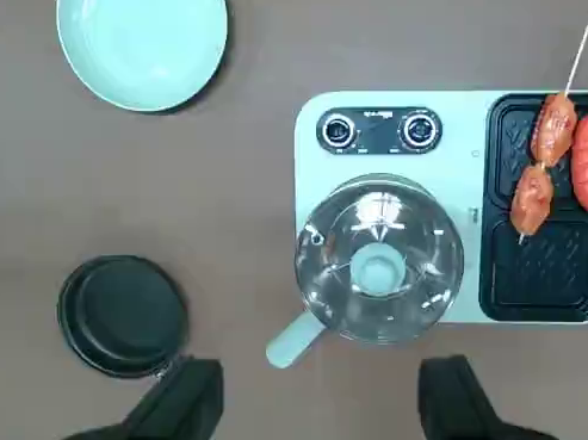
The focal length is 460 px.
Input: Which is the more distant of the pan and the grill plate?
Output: pan
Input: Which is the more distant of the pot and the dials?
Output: dials
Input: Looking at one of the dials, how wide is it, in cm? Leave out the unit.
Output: 5.1
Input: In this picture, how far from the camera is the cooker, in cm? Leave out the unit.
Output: 50.2
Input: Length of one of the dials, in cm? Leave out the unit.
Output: 13.3
